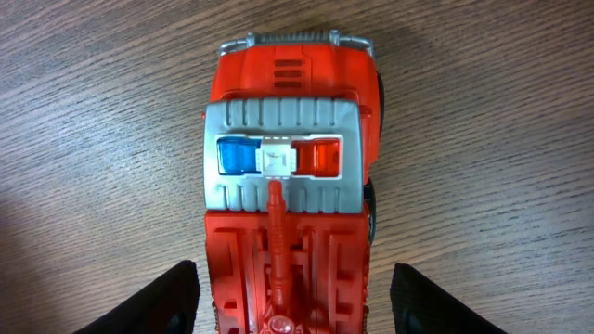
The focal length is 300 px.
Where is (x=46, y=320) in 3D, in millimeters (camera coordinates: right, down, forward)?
(-154, 96, 186)

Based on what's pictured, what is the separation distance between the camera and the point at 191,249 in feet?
0.533

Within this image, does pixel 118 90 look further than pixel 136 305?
Yes

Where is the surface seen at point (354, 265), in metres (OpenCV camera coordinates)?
(0.015, 0.026, 0.078)

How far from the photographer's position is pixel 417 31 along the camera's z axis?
0.124 meters

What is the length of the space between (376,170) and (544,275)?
0.331 feet

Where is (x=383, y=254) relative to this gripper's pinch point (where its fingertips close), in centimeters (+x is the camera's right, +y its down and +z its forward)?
(4.6, 1.0, 5.8)

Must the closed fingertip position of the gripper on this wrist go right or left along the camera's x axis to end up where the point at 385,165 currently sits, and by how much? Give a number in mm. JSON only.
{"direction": "right", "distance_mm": 43}

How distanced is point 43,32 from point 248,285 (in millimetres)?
151

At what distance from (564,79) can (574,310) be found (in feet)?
0.384

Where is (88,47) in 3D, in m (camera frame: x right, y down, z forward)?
(-0.095, -0.055, 0.138)

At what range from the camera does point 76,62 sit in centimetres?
14.1

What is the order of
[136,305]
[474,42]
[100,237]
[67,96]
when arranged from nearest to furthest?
[136,305] < [474,42] < [67,96] < [100,237]

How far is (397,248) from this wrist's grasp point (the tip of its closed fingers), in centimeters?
7.8

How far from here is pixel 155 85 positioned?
0.140 m

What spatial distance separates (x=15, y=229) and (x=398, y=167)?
0.212 meters

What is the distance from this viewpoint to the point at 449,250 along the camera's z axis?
149 mm

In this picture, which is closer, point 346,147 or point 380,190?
point 346,147

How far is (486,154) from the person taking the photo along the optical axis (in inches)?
5.32

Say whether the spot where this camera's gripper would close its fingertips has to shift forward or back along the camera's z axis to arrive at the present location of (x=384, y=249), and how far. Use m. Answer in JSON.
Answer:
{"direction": "forward", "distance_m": 0.058}

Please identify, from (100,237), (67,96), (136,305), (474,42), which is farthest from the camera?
(100,237)

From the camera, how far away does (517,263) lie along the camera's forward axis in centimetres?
14.8

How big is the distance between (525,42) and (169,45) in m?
0.151

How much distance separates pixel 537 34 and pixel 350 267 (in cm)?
12.3

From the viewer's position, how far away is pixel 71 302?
18.1 centimetres

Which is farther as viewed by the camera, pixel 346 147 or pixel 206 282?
pixel 206 282

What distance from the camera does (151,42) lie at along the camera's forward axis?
135mm
